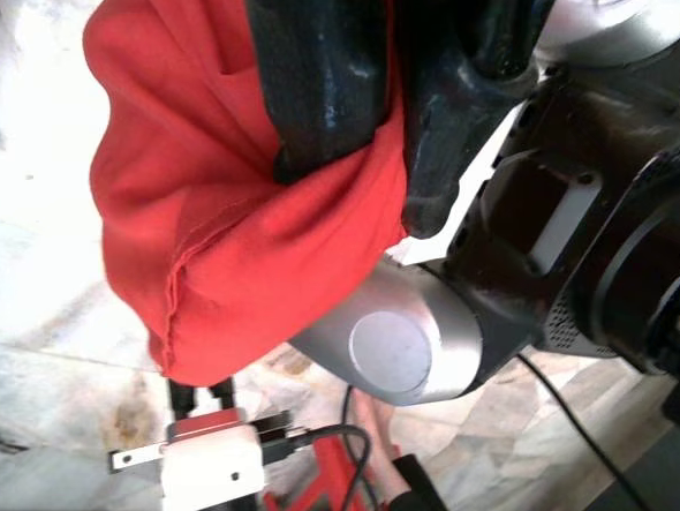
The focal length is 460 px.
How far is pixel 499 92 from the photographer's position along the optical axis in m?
0.059

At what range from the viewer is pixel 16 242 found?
85.8 cm

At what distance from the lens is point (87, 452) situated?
1.111 meters

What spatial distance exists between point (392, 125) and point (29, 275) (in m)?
1.022

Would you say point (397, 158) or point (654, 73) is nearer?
point (397, 158)

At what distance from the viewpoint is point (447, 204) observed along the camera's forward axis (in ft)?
0.264

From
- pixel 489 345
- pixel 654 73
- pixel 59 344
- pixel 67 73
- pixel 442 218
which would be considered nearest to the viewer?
pixel 442 218

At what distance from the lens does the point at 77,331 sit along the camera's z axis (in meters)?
0.957

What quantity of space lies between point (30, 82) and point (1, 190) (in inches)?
8.01

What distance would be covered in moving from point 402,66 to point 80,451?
1312 mm

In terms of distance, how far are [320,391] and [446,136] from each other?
49.65 inches

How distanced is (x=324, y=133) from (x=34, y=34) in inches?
34.71

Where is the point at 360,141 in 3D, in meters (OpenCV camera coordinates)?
(0.003, -0.016, 0.063)

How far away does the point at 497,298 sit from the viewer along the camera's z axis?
0.245 m

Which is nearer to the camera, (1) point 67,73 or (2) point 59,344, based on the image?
(1) point 67,73

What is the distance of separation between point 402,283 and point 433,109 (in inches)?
8.55

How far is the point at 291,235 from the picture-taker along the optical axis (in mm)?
70

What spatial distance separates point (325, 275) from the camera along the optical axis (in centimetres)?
7.8

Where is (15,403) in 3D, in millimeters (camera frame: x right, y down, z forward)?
(-695, 316, 990)

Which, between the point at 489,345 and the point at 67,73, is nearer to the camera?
the point at 489,345

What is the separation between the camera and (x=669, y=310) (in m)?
0.162

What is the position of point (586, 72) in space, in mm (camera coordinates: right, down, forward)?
(128, -96, 233)

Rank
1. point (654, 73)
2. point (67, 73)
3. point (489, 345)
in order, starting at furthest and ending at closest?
1. point (67, 73)
2. point (489, 345)
3. point (654, 73)
